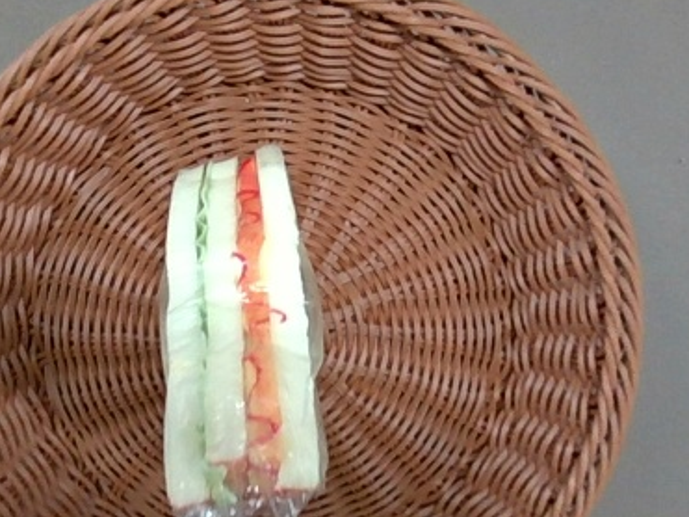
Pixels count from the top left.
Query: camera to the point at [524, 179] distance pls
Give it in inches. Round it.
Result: about 12 inches
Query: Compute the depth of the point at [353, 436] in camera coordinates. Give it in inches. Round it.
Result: about 13 inches
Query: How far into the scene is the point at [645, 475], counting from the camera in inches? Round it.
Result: about 14 inches
